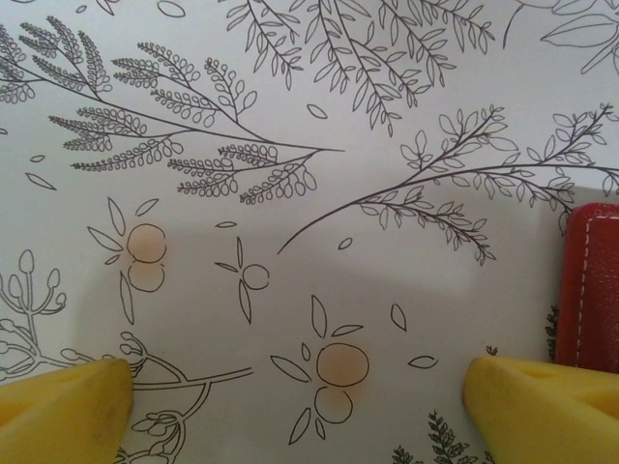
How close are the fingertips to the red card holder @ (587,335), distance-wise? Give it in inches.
2.4 in
